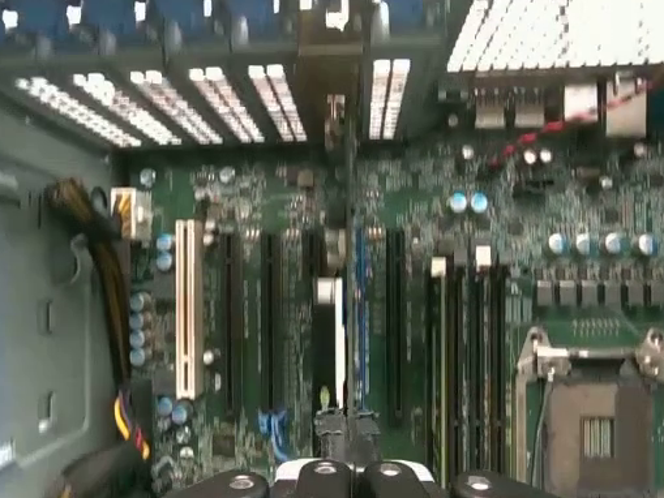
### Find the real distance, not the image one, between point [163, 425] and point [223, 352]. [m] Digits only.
0.048

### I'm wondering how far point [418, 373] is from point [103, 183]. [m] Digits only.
0.182

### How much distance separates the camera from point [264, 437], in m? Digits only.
0.252

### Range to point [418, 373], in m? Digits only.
0.249

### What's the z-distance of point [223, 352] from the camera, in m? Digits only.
0.254

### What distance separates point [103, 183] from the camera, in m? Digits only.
0.254

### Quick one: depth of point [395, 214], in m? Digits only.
0.257

